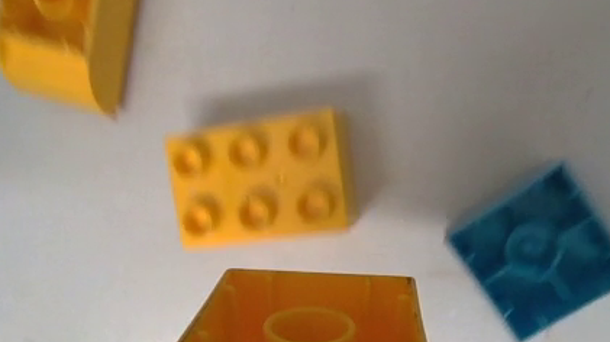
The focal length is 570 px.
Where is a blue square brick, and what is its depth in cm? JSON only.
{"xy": [538, 249], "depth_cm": 14.1}
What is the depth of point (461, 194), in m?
0.157
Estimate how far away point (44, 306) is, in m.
0.199
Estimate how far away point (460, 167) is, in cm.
15.6
